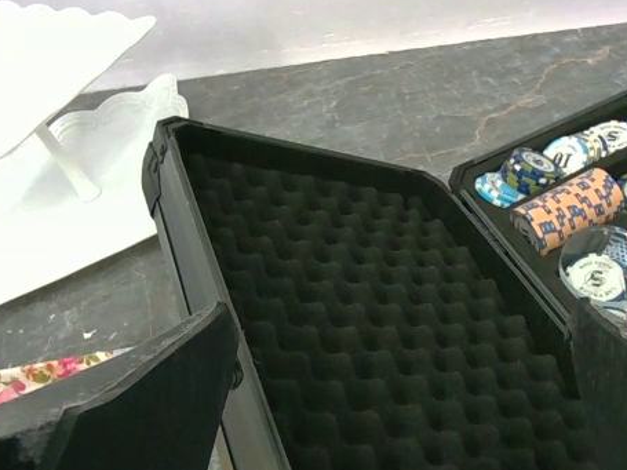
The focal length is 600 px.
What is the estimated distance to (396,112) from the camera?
0.598m

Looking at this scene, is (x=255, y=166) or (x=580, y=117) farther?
(x=580, y=117)

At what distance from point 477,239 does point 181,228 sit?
0.202 m

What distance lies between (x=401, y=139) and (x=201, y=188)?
0.282 meters

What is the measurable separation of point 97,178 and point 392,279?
40.2 cm

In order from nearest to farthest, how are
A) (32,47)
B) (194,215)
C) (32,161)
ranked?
(194,215) < (32,47) < (32,161)

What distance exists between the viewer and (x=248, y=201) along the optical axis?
0.343 metres

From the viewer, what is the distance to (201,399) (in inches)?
5.01

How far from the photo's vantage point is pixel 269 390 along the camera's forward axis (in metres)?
0.241

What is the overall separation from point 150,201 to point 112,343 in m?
0.207

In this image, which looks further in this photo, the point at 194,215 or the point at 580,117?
the point at 580,117

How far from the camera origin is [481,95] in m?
0.582

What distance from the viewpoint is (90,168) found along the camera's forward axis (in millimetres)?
655

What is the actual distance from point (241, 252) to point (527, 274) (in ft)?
0.589

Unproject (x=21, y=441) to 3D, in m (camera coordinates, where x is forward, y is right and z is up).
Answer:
(0.072, -0.032, -0.023)

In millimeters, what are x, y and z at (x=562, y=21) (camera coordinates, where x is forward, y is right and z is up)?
(632, 277, 238)

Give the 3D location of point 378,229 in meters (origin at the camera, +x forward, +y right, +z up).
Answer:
(0.386, 0.043, 0.004)

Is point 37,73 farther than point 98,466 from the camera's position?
Yes

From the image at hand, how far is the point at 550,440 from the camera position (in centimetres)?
28.0

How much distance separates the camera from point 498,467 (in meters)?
0.255

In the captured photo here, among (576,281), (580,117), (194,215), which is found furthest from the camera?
(580,117)

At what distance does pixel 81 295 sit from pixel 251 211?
0.881ft

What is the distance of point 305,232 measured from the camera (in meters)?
0.348
